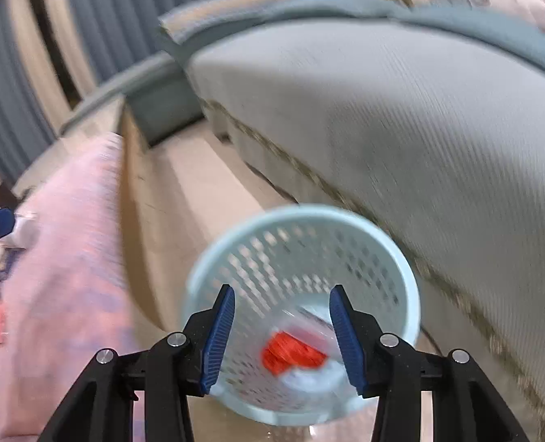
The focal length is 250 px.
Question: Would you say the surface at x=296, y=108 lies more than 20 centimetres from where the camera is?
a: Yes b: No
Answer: a

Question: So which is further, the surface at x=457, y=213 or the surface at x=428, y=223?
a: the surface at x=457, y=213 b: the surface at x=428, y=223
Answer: b

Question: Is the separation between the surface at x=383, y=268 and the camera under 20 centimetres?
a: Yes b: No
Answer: b

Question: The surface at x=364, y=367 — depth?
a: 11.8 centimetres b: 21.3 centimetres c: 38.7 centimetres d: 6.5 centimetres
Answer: d

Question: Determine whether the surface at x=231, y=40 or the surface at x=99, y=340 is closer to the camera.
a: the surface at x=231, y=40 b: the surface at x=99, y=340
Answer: b

